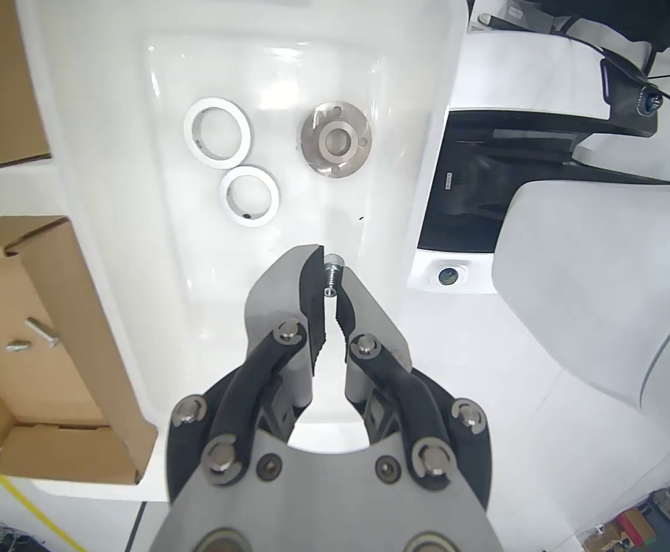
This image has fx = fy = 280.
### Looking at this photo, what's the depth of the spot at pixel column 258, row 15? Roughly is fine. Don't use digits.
one hundred eighty millimetres

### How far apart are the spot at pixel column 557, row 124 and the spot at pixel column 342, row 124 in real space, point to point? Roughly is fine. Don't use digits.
six hundred forty-two millimetres

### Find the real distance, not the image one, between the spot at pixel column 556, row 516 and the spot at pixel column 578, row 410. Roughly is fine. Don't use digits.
two thousand two hundred seventy-five millimetres

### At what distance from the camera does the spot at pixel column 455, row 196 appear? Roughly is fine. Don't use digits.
six hundred ninety-eight millimetres

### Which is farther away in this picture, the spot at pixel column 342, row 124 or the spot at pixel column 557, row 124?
the spot at pixel column 557, row 124

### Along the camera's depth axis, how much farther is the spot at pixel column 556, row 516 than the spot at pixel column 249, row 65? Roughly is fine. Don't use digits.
two thousand six hundred eighty-eight millimetres

